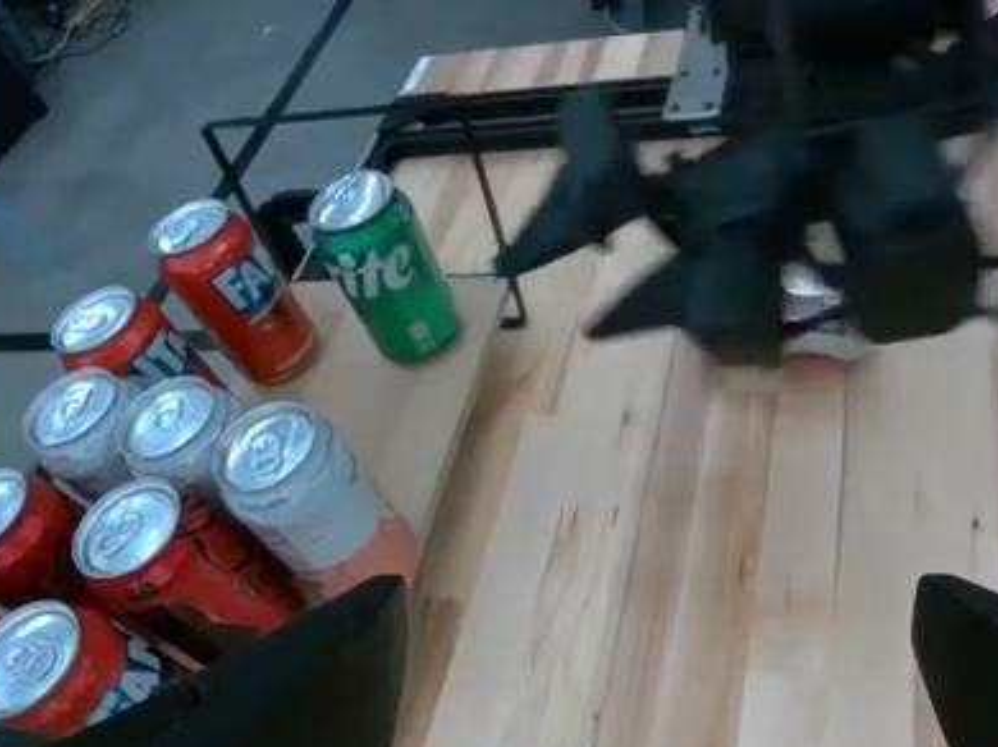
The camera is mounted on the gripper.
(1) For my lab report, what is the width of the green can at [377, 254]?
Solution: It measures about 61 millimeters.
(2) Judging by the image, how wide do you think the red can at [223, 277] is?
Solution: About 57 millimeters, judging by the image.
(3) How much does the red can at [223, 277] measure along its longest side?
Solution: I'd say 129 millimeters.
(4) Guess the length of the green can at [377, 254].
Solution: 129 millimeters.
